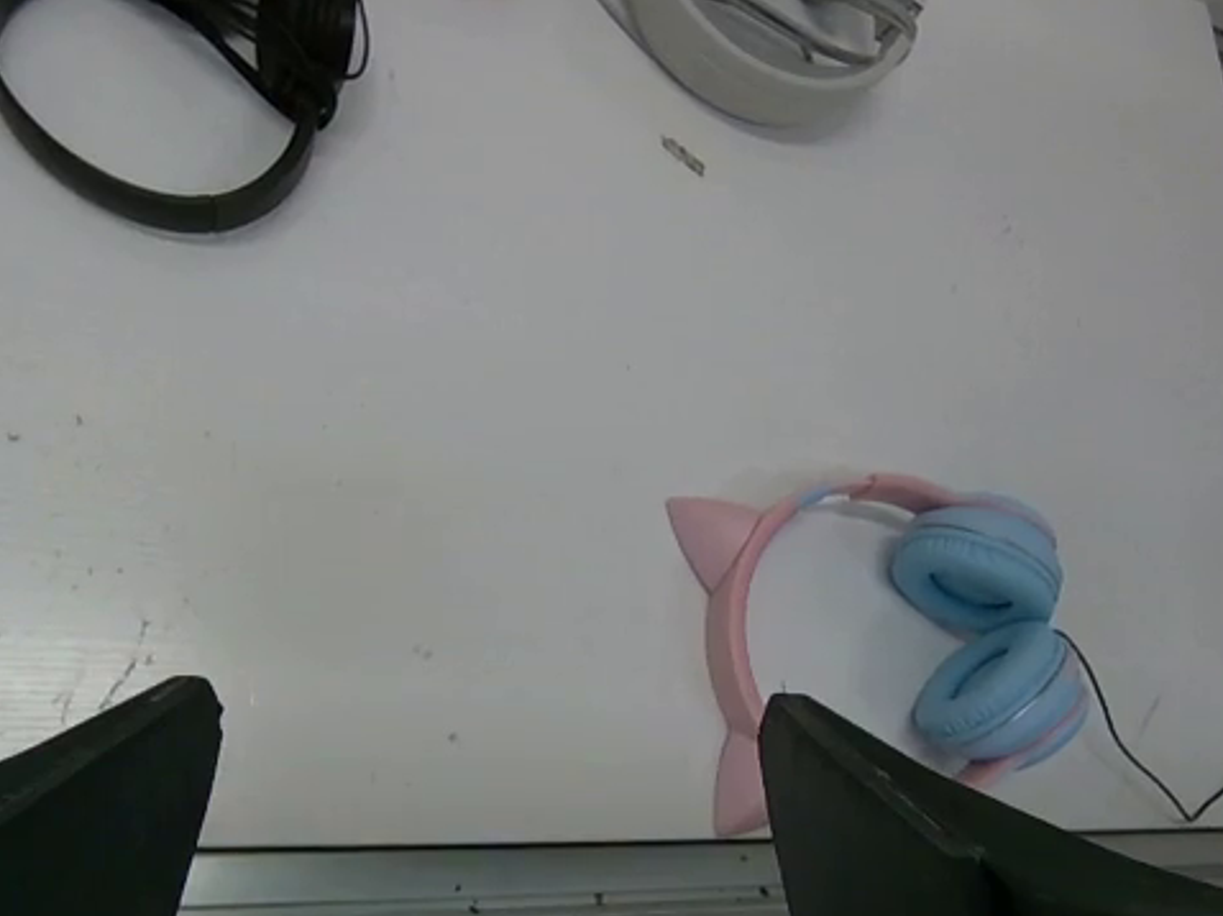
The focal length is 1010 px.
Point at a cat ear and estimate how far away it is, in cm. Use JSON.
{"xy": [715, 530], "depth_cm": 52.6}
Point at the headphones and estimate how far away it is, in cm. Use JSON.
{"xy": [300, 19], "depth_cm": 43.4}
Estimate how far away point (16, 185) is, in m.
0.426
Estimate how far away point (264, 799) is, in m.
0.410
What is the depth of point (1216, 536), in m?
0.695
